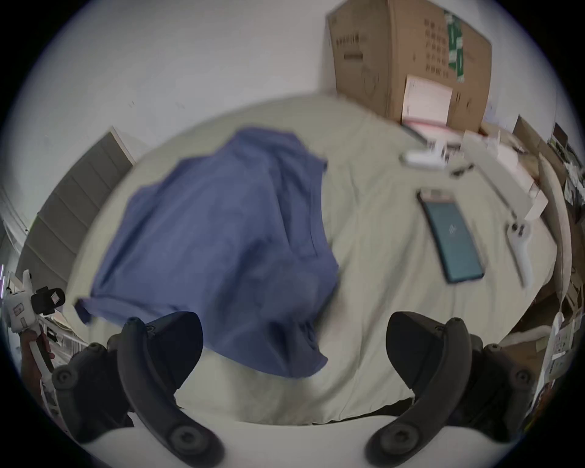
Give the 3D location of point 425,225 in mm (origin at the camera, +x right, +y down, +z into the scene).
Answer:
(198, -13, 208)

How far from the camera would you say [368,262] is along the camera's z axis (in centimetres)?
19.7

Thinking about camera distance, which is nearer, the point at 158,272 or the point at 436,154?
the point at 158,272

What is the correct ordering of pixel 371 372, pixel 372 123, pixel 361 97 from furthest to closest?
pixel 361 97 > pixel 372 123 > pixel 371 372

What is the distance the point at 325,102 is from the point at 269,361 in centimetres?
83.3

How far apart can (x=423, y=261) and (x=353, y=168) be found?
0.203 meters

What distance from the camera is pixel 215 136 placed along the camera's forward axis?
0.548 m

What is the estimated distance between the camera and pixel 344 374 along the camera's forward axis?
0.133 m

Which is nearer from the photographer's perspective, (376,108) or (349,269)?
(349,269)

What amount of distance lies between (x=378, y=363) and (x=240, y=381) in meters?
0.150

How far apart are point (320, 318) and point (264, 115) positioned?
704mm

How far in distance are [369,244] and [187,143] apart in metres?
0.821

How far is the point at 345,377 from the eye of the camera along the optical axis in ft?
0.428

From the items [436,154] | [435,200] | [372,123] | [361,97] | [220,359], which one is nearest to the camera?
[220,359]

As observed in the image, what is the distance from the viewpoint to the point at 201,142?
556mm

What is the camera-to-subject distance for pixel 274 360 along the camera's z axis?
0.478ft

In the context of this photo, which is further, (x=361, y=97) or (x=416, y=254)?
(x=361, y=97)

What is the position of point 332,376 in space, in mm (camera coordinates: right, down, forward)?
(41, 144, 134)

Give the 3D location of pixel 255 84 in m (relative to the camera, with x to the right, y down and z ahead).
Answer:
(-0.204, -0.835, 0.711)

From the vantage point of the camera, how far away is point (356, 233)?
222 millimetres

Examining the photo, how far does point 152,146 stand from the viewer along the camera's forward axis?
2.794 feet

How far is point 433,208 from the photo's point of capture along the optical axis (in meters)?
0.216

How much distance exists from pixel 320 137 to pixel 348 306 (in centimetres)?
38.4
